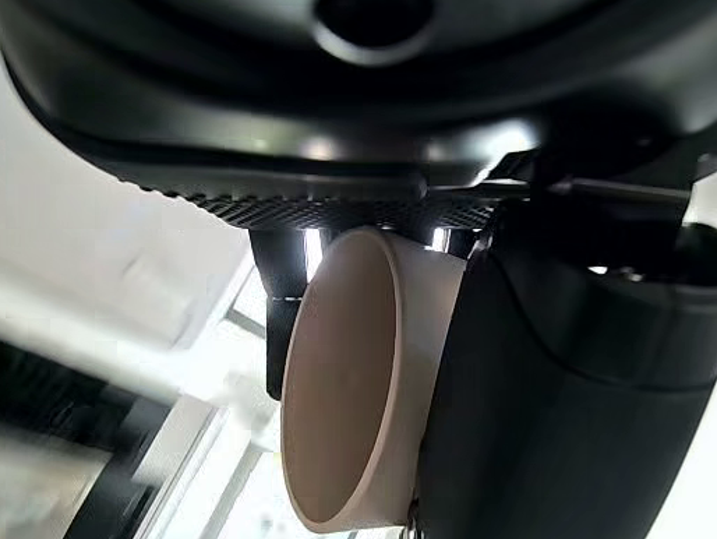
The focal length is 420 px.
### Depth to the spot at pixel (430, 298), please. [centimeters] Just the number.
9

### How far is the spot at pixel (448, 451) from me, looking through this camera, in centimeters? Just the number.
7

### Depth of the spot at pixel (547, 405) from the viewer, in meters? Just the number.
0.06

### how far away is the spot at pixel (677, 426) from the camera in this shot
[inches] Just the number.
2

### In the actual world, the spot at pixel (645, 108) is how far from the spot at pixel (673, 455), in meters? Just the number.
0.05

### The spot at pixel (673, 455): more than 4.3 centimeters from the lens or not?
Yes.

